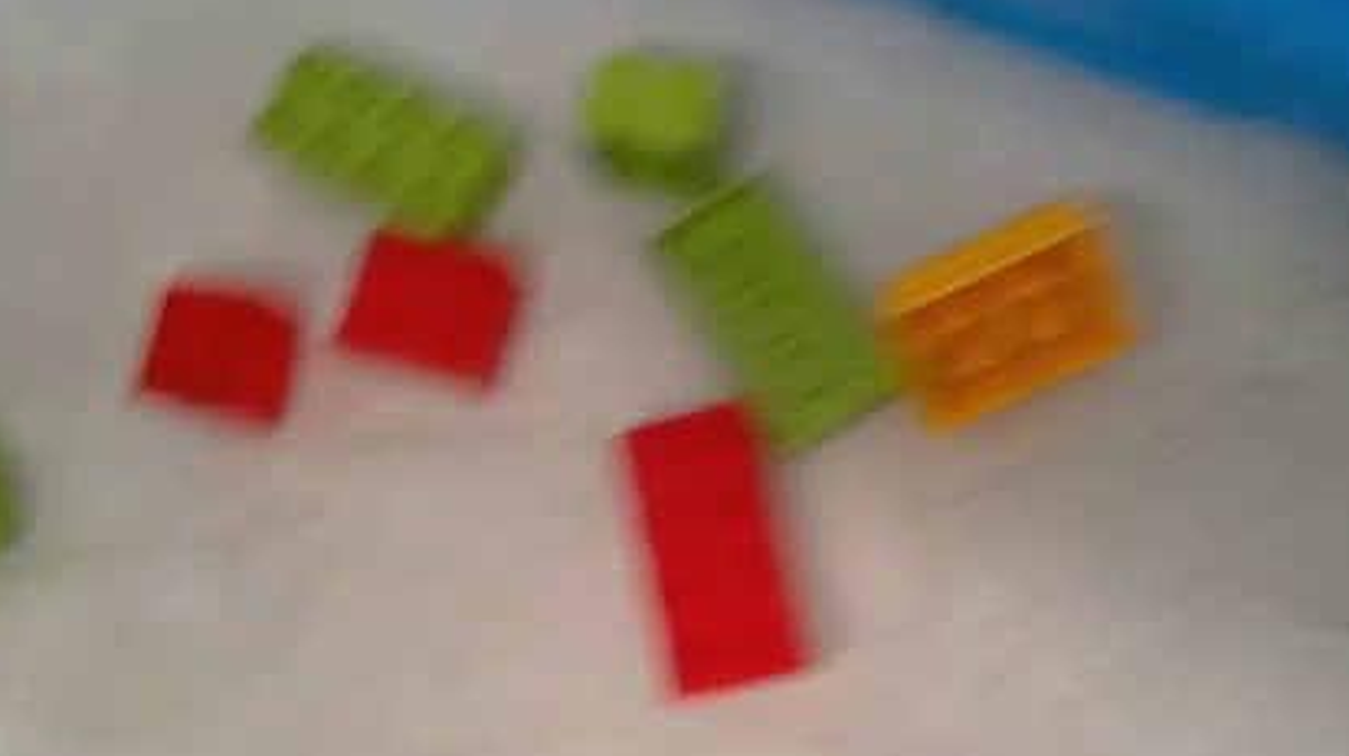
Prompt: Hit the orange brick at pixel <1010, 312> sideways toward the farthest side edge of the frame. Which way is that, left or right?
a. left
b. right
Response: a

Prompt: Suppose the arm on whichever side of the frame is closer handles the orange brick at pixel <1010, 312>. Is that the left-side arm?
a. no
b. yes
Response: a

